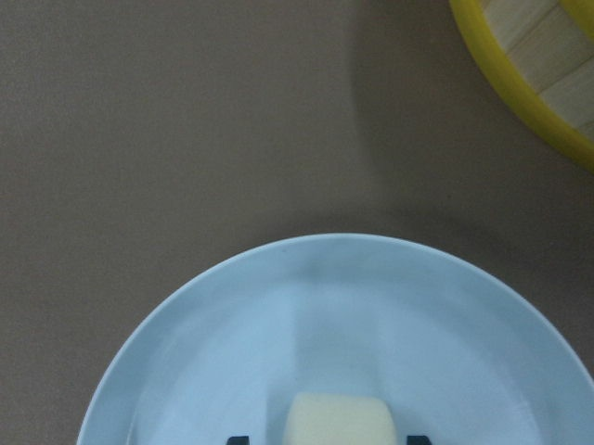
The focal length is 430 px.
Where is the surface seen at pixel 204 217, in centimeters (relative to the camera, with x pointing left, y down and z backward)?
(3.6, -0.3, -16.9)

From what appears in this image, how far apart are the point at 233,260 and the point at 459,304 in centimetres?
8.2

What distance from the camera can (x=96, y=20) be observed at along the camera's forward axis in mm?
176

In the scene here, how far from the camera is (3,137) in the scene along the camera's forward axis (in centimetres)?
17.4

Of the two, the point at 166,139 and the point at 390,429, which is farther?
the point at 166,139

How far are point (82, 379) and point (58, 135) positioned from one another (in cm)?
9.7

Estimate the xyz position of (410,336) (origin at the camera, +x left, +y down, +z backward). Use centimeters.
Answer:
(-4.2, 4.1, -16.0)

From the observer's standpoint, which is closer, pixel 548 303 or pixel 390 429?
pixel 390 429

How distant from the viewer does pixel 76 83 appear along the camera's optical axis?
175mm

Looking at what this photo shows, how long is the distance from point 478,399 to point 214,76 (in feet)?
0.522

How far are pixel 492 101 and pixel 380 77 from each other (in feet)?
0.147

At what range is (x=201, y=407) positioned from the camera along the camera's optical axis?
0.531ft

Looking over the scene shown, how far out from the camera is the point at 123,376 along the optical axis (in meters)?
0.150

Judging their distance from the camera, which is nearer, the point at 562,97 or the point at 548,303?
the point at 562,97

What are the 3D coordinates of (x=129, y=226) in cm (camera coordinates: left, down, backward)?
(6.6, 0.1, -17.0)

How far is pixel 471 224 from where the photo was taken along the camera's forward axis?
0.166 m

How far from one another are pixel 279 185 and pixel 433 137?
0.063m

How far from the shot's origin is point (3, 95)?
0.175 m

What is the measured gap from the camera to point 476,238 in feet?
0.543

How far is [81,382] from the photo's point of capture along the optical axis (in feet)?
0.548

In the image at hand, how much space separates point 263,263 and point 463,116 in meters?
0.097
